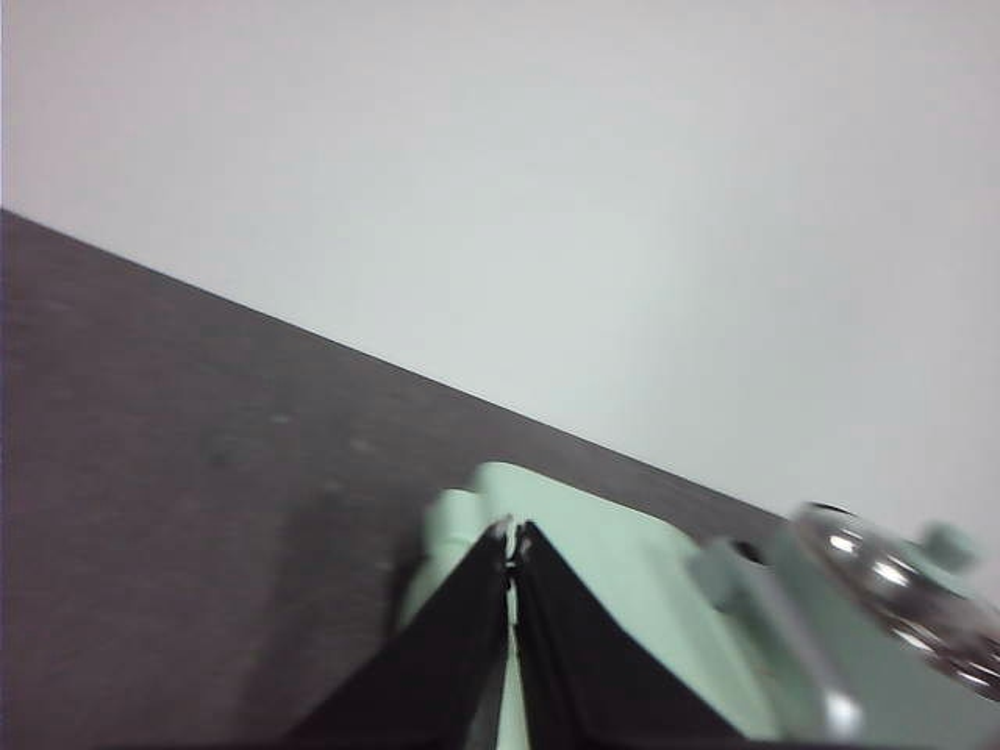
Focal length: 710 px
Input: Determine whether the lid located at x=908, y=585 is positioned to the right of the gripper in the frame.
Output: yep
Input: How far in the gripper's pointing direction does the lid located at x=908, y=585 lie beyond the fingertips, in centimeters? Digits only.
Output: 25.3
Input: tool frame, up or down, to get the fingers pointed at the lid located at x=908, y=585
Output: down
